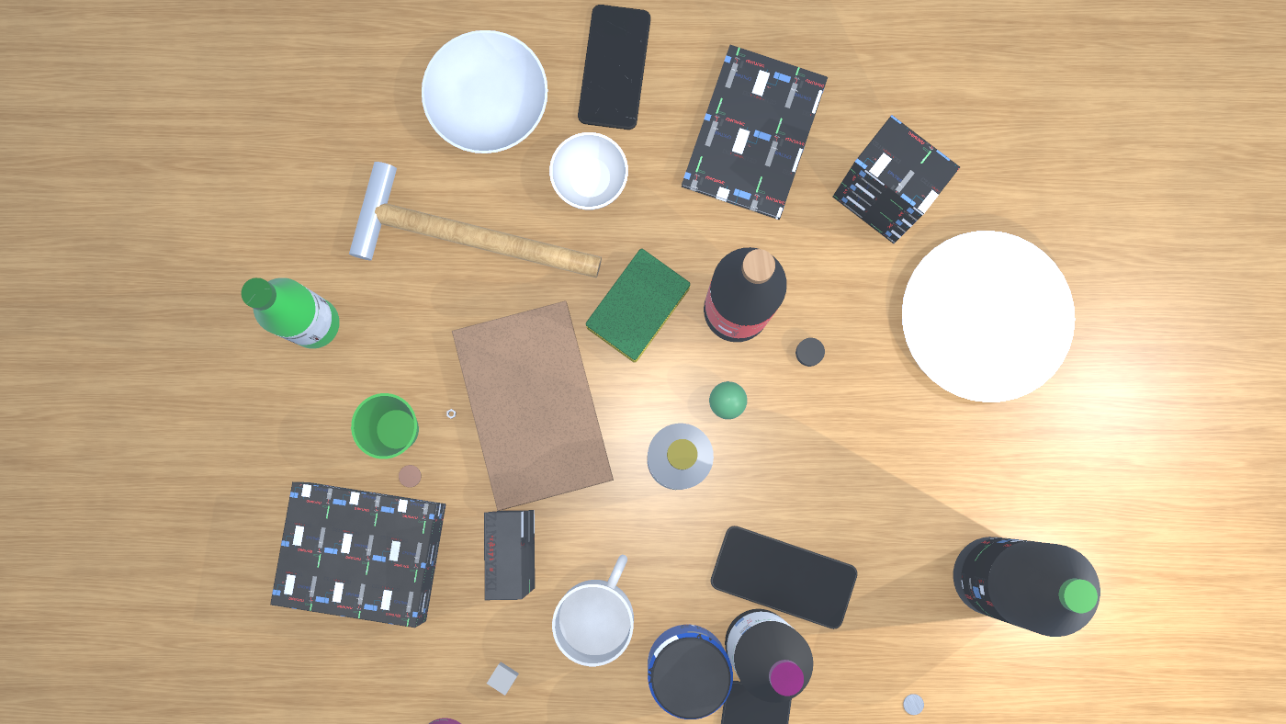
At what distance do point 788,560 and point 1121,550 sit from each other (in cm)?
37.7

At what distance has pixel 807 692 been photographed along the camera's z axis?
151.6cm

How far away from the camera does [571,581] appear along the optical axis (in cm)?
152.8

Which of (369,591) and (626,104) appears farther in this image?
(626,104)

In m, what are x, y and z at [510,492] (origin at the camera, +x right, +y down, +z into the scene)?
(-0.148, 0.146, 1.513)

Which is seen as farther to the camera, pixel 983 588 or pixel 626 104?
pixel 626 104

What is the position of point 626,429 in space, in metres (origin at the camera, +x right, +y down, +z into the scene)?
(-0.019, 0.077, 1.544)

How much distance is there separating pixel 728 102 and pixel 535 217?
0.261 m

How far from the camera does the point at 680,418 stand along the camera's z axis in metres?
1.546

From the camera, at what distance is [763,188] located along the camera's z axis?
1558 mm

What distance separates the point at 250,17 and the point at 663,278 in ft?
1.900

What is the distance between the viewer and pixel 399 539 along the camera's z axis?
1.454 m

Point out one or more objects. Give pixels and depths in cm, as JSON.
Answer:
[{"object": "sponge", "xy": [637, 305], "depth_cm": 152.3}, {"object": "mug", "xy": [594, 620], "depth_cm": 151.9}]

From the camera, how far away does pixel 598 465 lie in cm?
151.6

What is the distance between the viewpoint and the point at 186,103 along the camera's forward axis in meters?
1.582

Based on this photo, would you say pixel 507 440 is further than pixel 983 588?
Yes

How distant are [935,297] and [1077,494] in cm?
27.5

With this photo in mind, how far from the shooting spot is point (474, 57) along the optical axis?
62.08 inches
